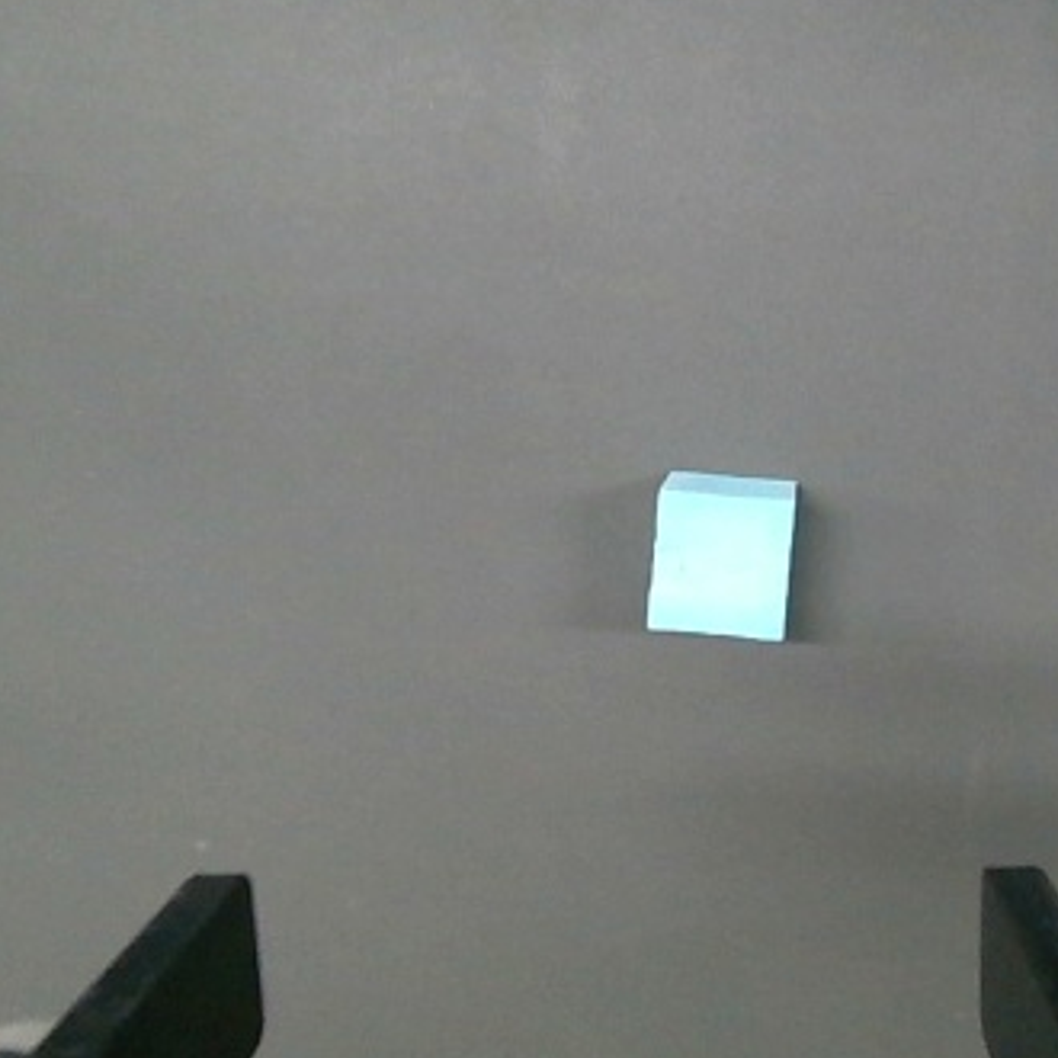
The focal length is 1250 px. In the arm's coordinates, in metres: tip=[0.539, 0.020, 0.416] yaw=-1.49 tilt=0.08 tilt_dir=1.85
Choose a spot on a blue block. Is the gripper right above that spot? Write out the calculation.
Blue block: at (719, 559)
Going straight down, the gripper lands at: (746, 543)
Offset right in the image ≈ -0.012 m
Offset up in the image ≈ -0.007 m
Image right, in the arm's axes = (cos(yaw), sin(yaw)) = (cos(-1.49), sin(-1.49)) = (0.081, -0.997)
Image up, in the arm's axes = (-sin(yaw), cos(yaw)) = (0.997, 0.081)
Move = offset right · image right + offset up · image up = -0.012 · (0.081, -0.997) + (-0.007) · (0.997, 0.081) = (-0.008, 0.011) m
Target = tip + move = (0.539, 0.020) + (-0.008, 0.011) = (0.531, 0.031) m
Distance to move = √((-0.008)² + 0.011²) = 0.014 m
Lined up (within 0.02 m)? 0.014 < 0.02, so yes
